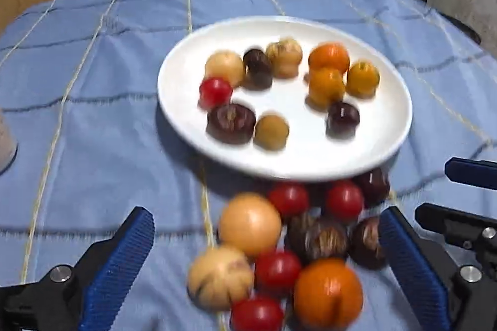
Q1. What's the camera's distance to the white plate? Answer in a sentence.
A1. From the lens, the white plate is about 264 millimetres away.

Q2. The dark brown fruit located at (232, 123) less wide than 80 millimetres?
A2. Yes

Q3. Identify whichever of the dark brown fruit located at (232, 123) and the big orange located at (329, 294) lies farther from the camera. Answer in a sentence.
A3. Between the dark brown fruit located at (232, 123) and the big orange located at (329, 294), the greater distance from the camera belongs to the dark brown fruit.

